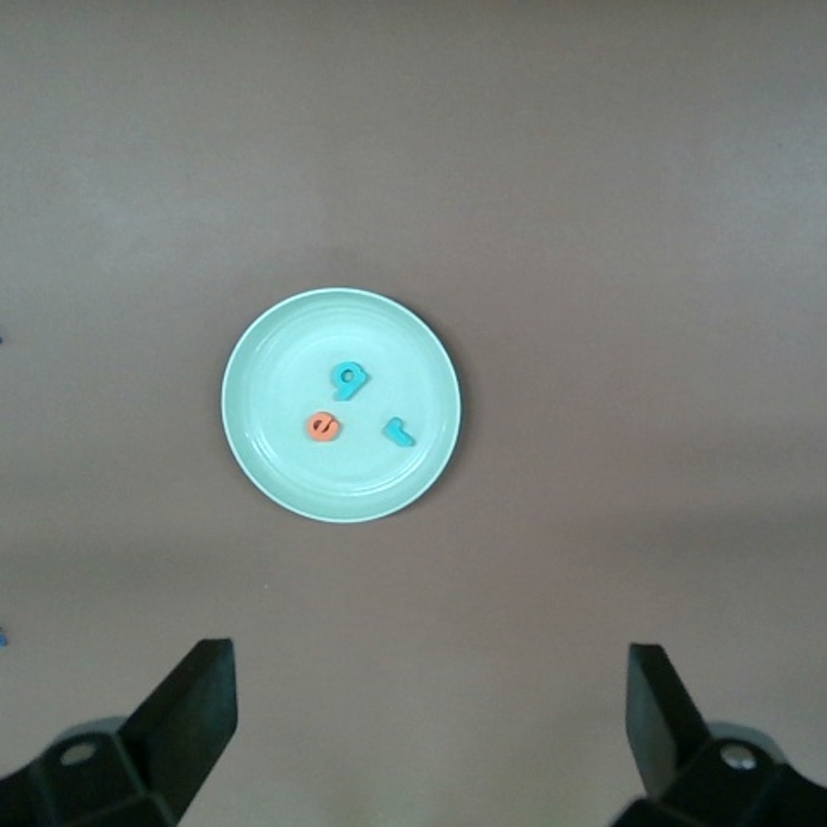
[request] How far does the hand need to go straight ahead to be even with the round pale mint-green plate seen at 357,478?
[reply] 421 millimeters
[request] Tell me whether the round pale mint-green plate seen at 357,478 sits left of the fingers. Return a boolean.
[reply] True
